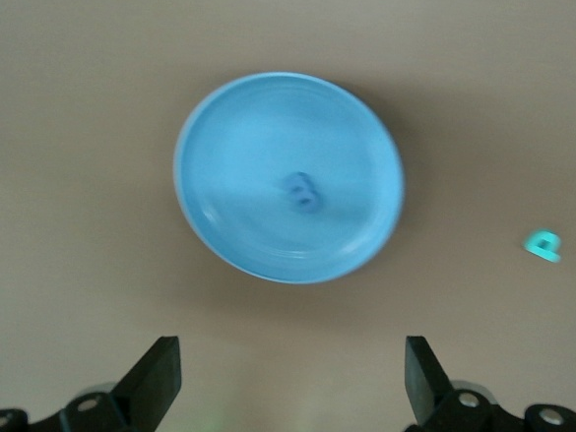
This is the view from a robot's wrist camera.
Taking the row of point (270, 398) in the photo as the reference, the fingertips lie above it.
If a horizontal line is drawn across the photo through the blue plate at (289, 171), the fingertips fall below it.
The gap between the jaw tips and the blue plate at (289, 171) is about 202 millimetres.
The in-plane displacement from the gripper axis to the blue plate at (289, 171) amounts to 15 millimetres to the left and 72 millimetres up.
